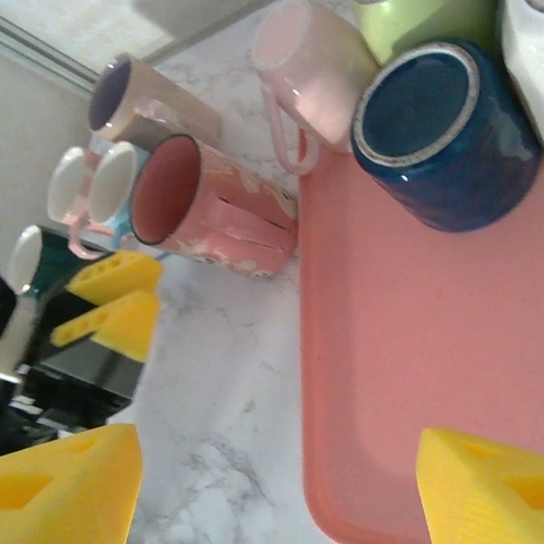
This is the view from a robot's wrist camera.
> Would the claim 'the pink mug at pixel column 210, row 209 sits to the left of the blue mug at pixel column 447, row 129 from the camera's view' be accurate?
yes
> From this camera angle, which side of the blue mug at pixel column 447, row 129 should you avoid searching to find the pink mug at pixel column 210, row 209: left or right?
right
